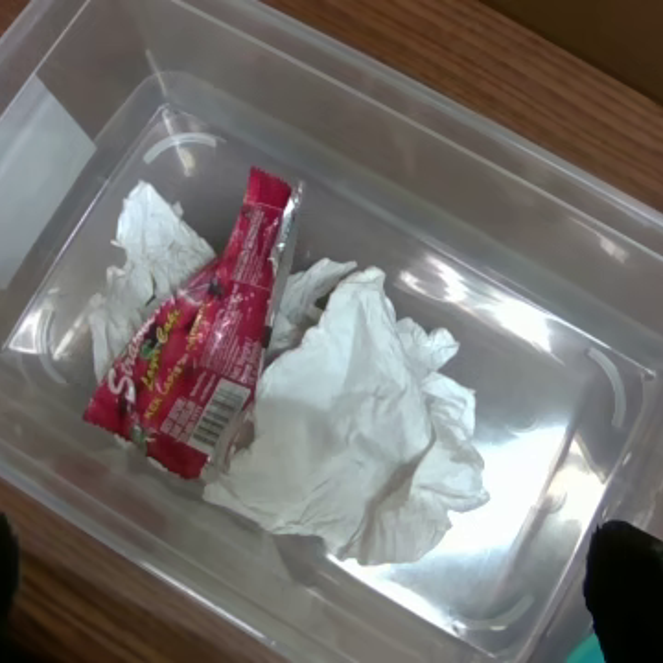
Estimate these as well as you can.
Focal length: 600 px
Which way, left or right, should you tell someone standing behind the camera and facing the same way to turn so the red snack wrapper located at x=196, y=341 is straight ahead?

Left.

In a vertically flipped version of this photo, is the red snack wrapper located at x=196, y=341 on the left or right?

Left.

